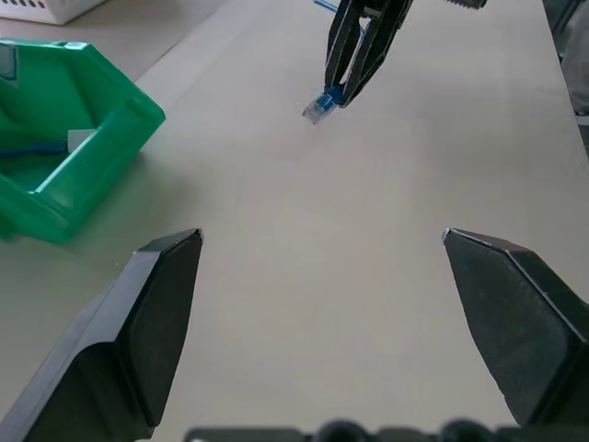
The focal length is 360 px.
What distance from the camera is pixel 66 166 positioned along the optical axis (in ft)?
0.69

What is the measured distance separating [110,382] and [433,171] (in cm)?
23.3

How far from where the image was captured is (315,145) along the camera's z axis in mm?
275

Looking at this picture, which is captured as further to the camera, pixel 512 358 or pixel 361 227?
pixel 361 227

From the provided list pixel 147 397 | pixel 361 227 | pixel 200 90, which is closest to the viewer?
pixel 147 397

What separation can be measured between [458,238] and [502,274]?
2.1 centimetres

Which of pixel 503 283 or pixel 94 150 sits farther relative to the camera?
pixel 94 150

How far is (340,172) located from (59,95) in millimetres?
209

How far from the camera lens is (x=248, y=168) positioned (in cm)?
26.3

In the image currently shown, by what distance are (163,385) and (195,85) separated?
317mm

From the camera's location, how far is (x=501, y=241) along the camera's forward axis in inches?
3.27

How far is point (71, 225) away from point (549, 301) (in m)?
0.23

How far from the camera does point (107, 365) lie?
0.197 ft

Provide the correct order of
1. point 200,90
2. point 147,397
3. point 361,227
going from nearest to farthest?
point 147,397, point 361,227, point 200,90

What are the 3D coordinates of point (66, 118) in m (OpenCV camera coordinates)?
(-0.172, -0.079, 0.269)

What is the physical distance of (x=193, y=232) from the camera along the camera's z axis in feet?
0.32

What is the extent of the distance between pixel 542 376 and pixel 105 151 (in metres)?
0.26

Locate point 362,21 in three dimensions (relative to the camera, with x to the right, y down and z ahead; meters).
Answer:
(0.043, -0.130, 0.231)

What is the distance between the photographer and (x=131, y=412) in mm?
67

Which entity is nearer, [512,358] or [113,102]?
[512,358]

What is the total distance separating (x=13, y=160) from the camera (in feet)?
0.90

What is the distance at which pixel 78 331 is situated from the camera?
0.06m

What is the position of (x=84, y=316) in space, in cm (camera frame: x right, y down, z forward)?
(-3.7, 1.7, 6.4)
